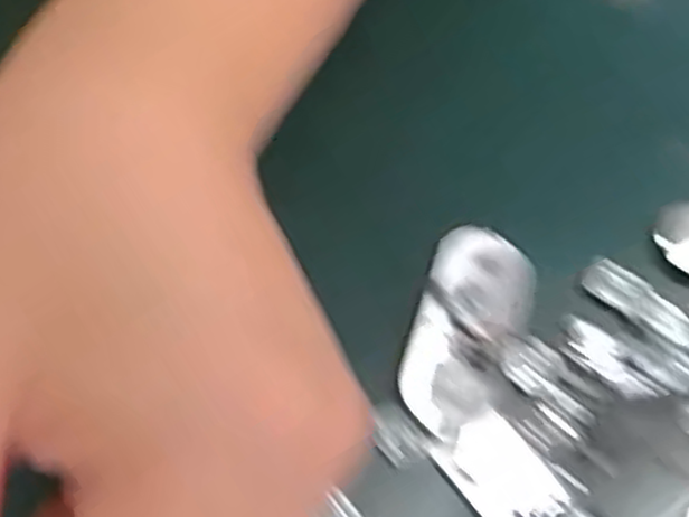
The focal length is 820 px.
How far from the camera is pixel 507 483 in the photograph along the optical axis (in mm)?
187

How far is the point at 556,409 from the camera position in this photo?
193mm

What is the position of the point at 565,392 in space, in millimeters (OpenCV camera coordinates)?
(47, 29, 195)

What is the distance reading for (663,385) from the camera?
0.199m

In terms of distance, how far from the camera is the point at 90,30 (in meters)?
0.131

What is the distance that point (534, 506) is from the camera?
0.608 ft

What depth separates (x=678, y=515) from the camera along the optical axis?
187mm

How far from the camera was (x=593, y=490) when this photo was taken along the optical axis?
0.612 feet

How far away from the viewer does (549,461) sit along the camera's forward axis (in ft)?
0.618

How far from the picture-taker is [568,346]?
0.200m
